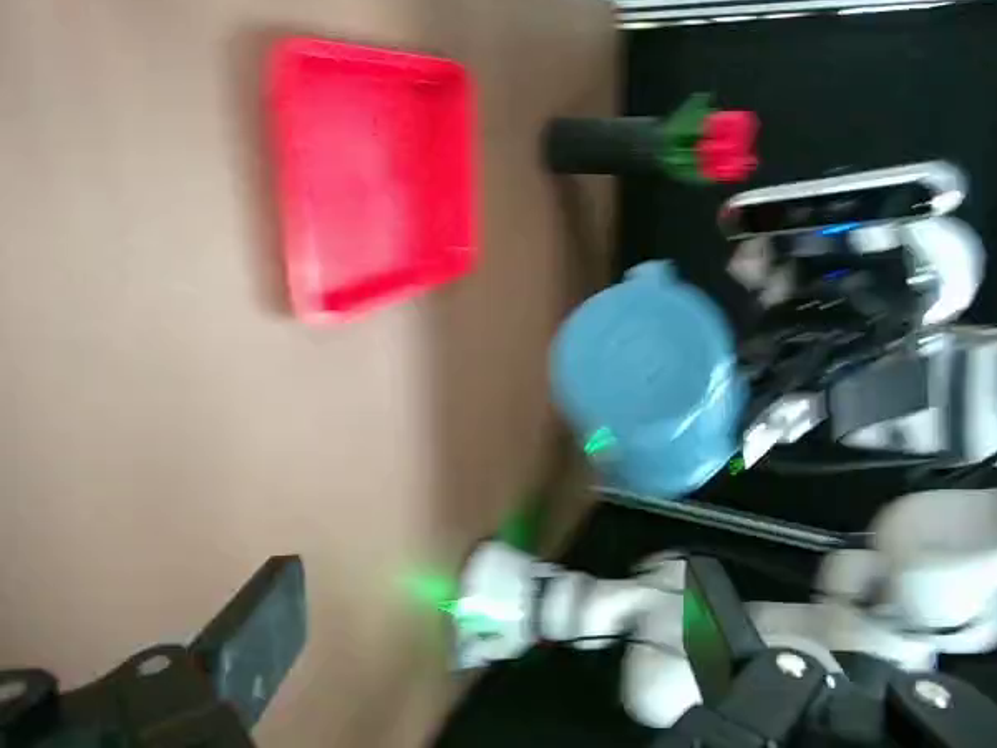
<question>How far in front of the end effector tip, along its axis, is the light blue cup at 647,383?</question>
<answer>0.168 metres.</answer>
<question>in gripper frame, up/down to the light blue cup at 647,383?</question>
<answer>0.017 metres up.</answer>
